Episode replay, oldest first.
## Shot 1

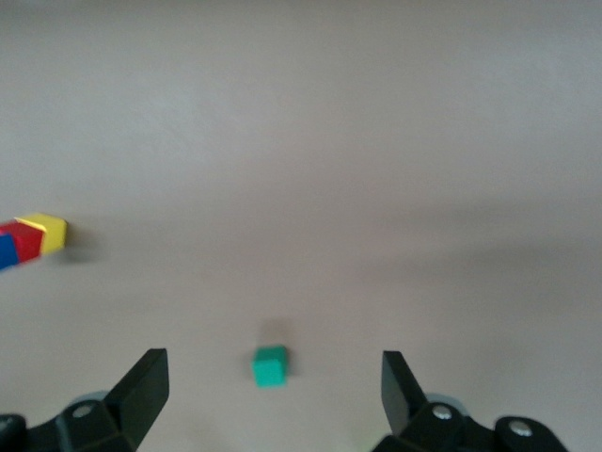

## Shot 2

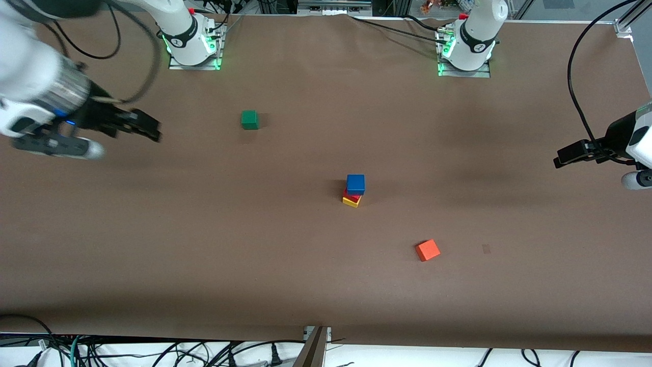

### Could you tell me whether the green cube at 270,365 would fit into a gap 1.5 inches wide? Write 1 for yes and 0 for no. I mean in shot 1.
0

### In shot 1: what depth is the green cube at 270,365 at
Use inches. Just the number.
23.5

